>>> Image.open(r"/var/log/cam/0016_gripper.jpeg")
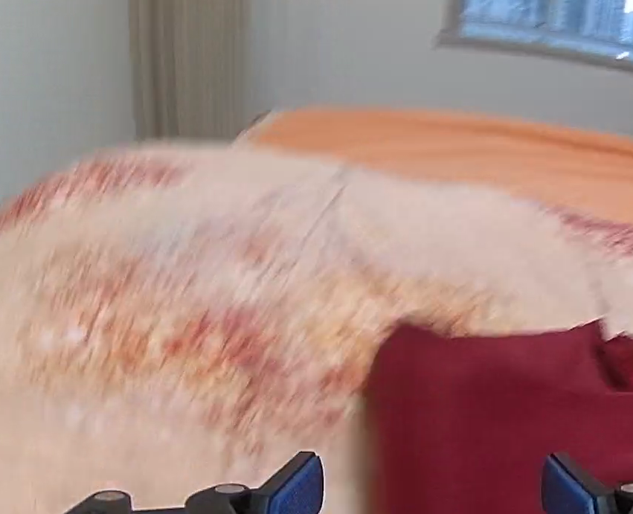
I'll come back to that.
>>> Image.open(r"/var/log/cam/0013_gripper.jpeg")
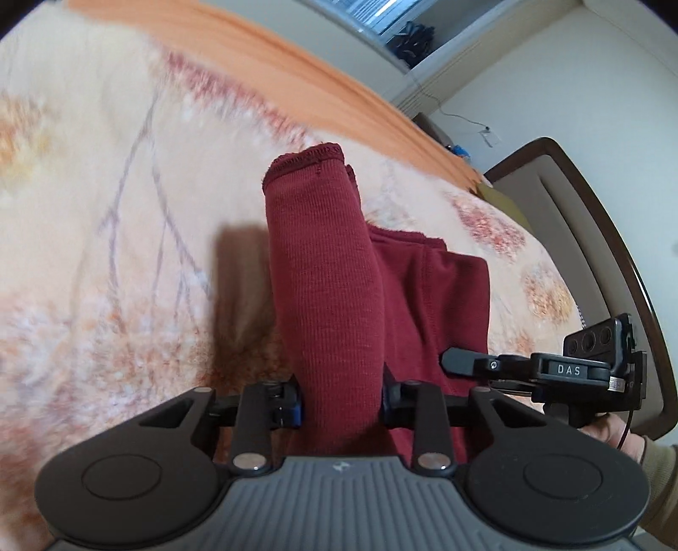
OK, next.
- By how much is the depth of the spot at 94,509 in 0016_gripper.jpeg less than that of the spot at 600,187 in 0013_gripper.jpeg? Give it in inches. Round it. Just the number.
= 49
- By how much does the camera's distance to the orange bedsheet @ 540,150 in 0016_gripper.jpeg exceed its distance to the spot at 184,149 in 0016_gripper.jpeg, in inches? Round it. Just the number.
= 21
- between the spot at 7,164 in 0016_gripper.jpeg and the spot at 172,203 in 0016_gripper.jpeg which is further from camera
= spot at 7,164 in 0016_gripper.jpeg
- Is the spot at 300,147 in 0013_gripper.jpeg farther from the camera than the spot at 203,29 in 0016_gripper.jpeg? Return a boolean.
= false
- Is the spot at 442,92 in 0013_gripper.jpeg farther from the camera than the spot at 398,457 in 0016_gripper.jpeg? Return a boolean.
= true
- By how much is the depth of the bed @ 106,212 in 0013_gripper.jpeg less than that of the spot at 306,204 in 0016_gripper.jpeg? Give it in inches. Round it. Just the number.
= 10
